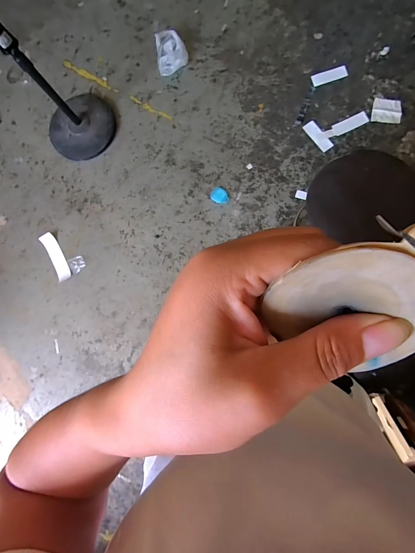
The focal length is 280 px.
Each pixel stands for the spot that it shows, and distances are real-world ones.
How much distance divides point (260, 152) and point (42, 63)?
1.249 m

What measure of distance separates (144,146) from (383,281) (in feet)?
5.014

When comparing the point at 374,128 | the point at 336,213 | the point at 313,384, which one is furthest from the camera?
the point at 374,128

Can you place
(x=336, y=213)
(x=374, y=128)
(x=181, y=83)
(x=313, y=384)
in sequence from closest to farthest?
(x=313, y=384)
(x=336, y=213)
(x=374, y=128)
(x=181, y=83)

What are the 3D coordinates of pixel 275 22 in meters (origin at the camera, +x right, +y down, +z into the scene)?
(0.342, -1.277, 1.393)

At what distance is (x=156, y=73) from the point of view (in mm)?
1421

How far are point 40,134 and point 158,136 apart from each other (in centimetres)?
63.1

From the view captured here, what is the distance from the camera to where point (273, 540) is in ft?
0.542

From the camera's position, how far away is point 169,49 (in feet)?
4.611

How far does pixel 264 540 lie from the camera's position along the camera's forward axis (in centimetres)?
16.5

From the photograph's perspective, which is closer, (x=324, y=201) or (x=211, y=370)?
(x=211, y=370)

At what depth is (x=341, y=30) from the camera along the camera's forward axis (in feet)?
4.367

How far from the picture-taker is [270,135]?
1.345 m

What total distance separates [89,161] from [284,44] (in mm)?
1142

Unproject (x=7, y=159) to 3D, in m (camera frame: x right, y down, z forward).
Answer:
(-1.056, -0.619, 1.466)

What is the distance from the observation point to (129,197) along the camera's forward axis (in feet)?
4.598

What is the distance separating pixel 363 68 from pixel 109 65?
1263mm

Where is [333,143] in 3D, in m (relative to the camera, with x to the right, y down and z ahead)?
(0.585, -0.620, 1.293)

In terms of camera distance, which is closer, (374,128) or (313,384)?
(313,384)

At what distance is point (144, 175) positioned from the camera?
1402 mm

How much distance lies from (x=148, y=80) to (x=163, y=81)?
0.266 feet

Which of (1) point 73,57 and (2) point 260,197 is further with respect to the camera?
(1) point 73,57

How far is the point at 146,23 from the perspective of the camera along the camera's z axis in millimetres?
1456
